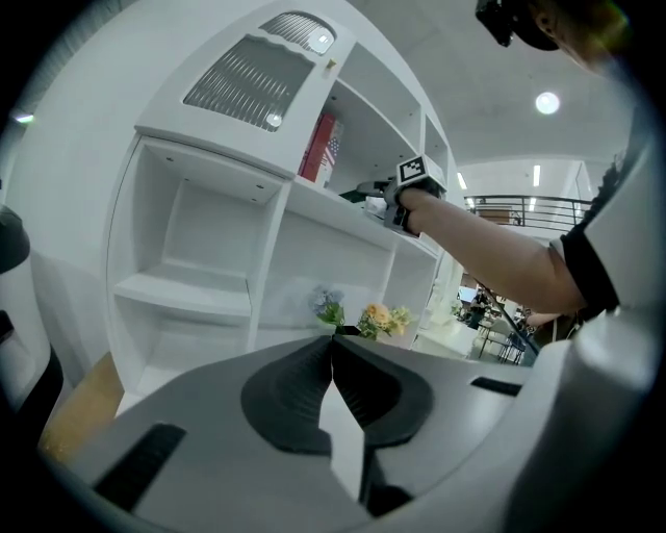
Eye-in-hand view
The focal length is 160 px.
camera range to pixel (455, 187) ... 53 in
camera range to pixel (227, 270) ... 17 in
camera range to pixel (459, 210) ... 8 in
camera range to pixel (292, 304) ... 23 in
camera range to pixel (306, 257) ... 23 in
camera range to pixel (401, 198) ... 11 in
